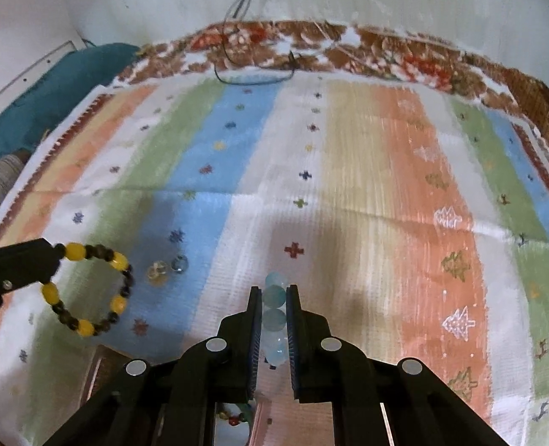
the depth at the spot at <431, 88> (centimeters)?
Roughly 49.4 centimeters
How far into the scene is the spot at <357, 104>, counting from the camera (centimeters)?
Roughly 44.5 centimeters
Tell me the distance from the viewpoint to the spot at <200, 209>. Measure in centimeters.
Roughly 31.3 centimeters
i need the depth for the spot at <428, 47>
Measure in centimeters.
Roughly 56.0 centimeters
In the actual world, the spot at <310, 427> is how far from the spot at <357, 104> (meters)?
Roughly 0.503 meters
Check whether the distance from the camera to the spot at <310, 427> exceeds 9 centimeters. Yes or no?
Yes
